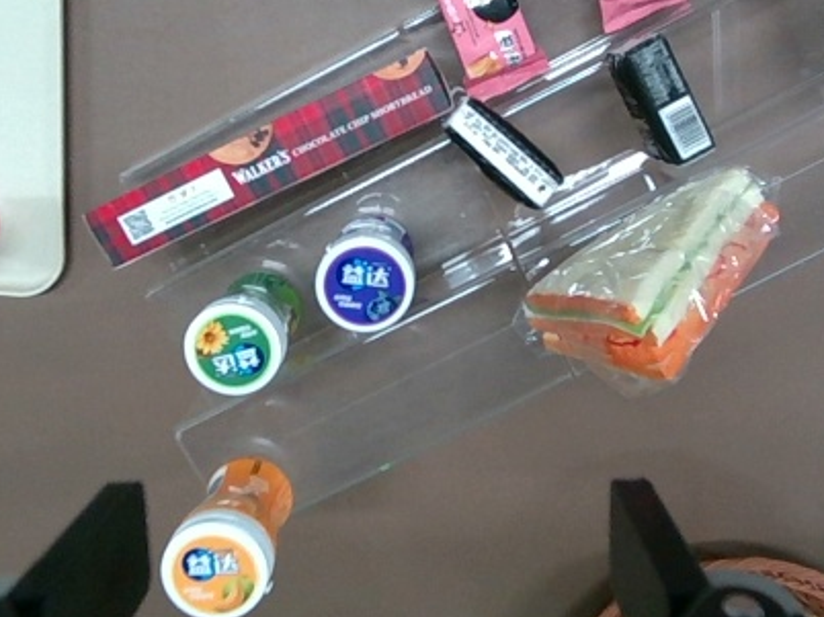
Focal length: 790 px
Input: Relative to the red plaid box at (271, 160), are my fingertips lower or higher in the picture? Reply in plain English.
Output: The fingertips are lower in the picture.
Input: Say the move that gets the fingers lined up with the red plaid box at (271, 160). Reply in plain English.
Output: 9.3 cm left and 4.5 cm up to line up with the red plaid box at (271, 160).
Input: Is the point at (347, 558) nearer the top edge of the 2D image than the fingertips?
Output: No.
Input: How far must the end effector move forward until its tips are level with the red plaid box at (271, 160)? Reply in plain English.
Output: The red plaid box at (271, 160) is 33.7 cm ahead.
